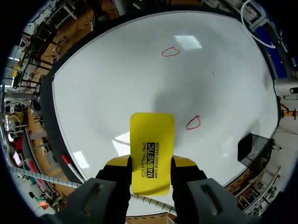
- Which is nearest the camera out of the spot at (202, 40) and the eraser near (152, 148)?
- The eraser near (152, 148)
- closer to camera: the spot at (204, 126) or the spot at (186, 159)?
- The spot at (186, 159)
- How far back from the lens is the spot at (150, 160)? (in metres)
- Roughly 0.092 m
